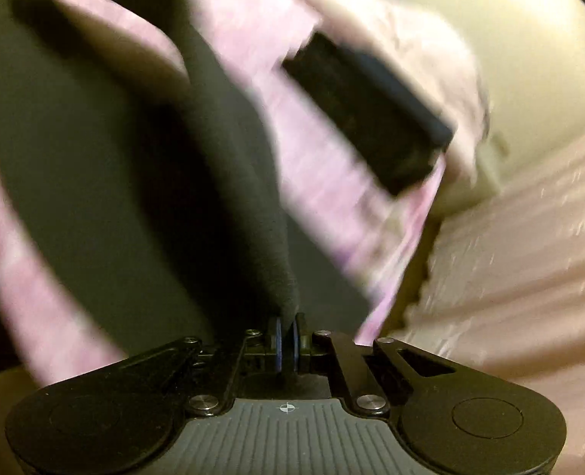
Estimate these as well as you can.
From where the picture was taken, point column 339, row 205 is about 15.5 inches away.
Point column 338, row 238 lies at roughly 14.2 inches from the camera.
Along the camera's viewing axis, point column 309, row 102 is 18.7 inches out.
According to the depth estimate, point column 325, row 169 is 16.3 inches from the camera.
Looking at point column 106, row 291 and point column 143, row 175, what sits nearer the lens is point column 106, row 291.
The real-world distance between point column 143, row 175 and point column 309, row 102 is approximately 13.9 inches.
